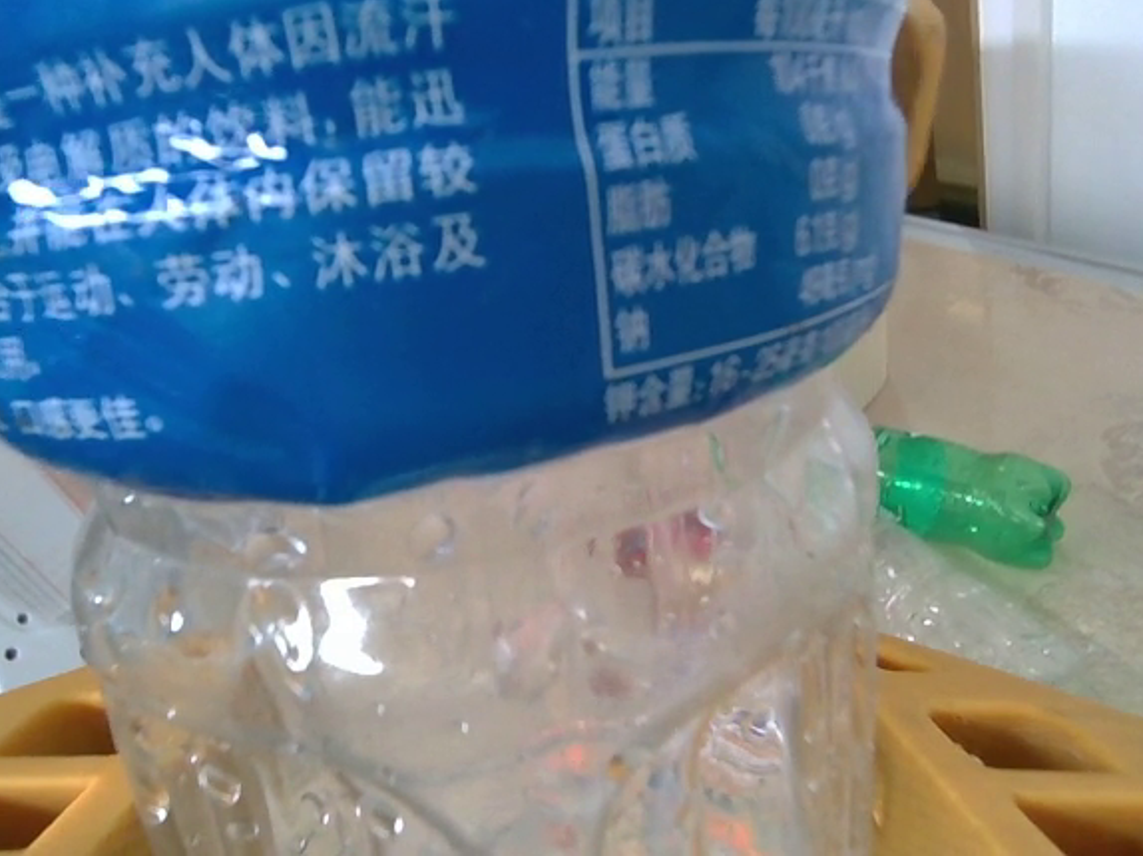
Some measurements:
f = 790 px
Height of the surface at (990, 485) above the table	48 mm
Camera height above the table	407 mm
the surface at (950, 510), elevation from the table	38 mm
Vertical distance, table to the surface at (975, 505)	42 mm
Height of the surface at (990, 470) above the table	51 mm
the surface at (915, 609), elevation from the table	16 mm
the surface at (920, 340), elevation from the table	0 mm
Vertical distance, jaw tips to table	331 mm
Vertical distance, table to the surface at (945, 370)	0 mm
